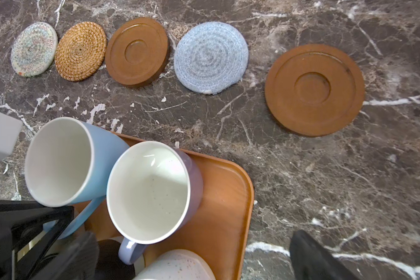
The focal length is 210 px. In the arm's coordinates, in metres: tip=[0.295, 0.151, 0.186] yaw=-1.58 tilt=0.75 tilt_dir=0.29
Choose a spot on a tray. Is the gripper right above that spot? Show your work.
Tray: pixel (228, 195)
Going straight down, the gripper lands at: (227, 202)
Error right in the picture ≈ 0.002 m
Error up in the picture ≈ 0.007 m
Picture right, in the arm's axes = (cos(yaw), sin(yaw)) = (cos(-1.58), sin(-1.58)) = (-0.009, -1.000)
Picture up, in the arm's axes = (-sin(yaw), cos(yaw)) = (1.000, -0.009)
Move = error right × picture right + error up × picture up = 0.002 × (-0.009, -1.000) + 0.007 × (1.000, -0.009) = (0.007, -0.002) m
Goal = tip + move = (0.295, 0.151) + (0.007, -0.002) = (0.302, 0.149) m
Length of the move = √(0.007² + (-0.002)²) = 0.007 m
Lined up (within 0.02 m)? 0.007 < 0.02, so yes
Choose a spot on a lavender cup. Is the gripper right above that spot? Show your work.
Lavender cup: pixel (154, 192)
Going straight down, the gripper lands at: (227, 202)
Error right in the picture ≈ -0.095 m
Error up in the picture ≈ 0.010 m
Picture right, in the arm's axes = (cos(yaw), sin(yaw)) = (cos(-1.58), sin(-1.58)) = (-0.009, -1.000)
Picture up, in the arm's axes = (-sin(yaw), cos(yaw)) = (1.000, -0.009)
Move = error right × picture right + error up × picture up = -0.095 × (-0.009, -1.000) + 0.010 × (1.000, -0.009) = (0.011, 0.095) m
Goal = tip + move = (0.295, 0.151) + (0.011, 0.095) = (0.306, 0.246) m
Length of the move = √(0.011² + 0.095²) = 0.096 m
Lined up (within 0.02 m)? 0.096 ≥ 0.02, so no
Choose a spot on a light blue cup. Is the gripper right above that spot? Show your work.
Light blue cup: pixel (64, 159)
Going straight down, the gripper lands at: (227, 202)
Error right in the picture ≈ -0.178 m
Error up in the picture ≈ 0.046 m
Picture right, in the arm's axes = (cos(yaw), sin(yaw)) = (cos(-1.58), sin(-1.58)) = (-0.009, -1.000)
Picture up, in the arm's axes = (-sin(yaw), cos(yaw)) = (1.000, -0.009)
Move = error right × picture right + error up × picture up = -0.178 × (-0.009, -1.000) + 0.046 × (1.000, -0.009) = (0.048, 0.178) m
Goal = tip + move = (0.295, 0.151) + (0.048, 0.178) = (0.343, 0.329) m
Length of the move = √(0.048² + 0.178²) = 0.184 m
Lined up (within 0.02 m)? 0.184 ≥ 0.02, so no
